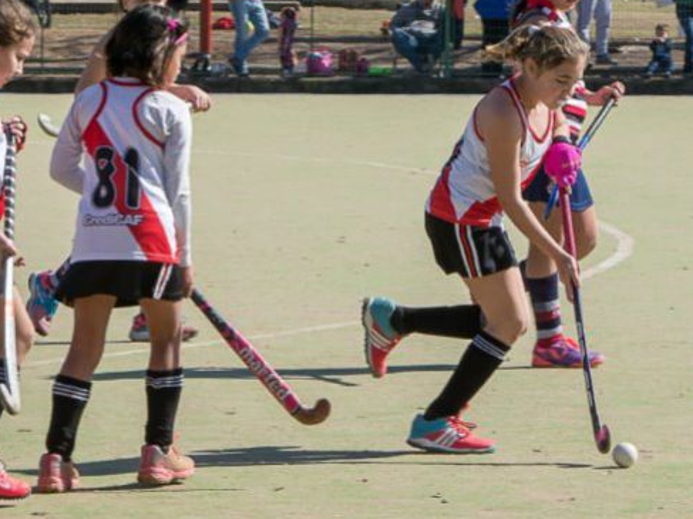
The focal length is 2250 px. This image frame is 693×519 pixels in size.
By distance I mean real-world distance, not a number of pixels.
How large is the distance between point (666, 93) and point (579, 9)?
4.74 feet

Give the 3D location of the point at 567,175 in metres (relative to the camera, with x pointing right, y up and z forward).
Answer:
(0.76, 0.29, 7.74)

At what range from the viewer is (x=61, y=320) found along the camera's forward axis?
10158 millimetres

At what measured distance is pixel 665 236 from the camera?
1292cm

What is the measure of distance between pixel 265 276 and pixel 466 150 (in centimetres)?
396

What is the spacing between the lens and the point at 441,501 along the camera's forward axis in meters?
6.51

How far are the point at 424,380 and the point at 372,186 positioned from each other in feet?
22.7

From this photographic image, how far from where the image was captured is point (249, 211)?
46.5 feet

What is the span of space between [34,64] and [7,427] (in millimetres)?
18805

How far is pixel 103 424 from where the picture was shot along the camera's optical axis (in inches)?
304

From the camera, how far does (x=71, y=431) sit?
6600 mm

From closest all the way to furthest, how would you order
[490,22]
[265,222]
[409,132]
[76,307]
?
[76,307]
[265,222]
[409,132]
[490,22]

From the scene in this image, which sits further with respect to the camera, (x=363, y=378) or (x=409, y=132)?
(x=409, y=132)

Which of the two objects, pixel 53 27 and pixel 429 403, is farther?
pixel 53 27

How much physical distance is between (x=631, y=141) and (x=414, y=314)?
11.6 meters

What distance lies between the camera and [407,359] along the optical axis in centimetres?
927

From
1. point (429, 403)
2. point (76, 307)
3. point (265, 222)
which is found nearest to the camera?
point (76, 307)

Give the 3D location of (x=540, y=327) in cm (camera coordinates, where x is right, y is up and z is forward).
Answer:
(77, -27, 897)

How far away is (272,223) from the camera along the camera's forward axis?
44.4 feet

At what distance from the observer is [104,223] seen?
6.40 meters

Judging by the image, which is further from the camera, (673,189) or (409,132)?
(409,132)

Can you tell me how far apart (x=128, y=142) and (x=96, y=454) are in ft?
4.20

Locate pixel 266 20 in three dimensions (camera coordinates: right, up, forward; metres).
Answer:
(-0.93, 2.78, 26.08)
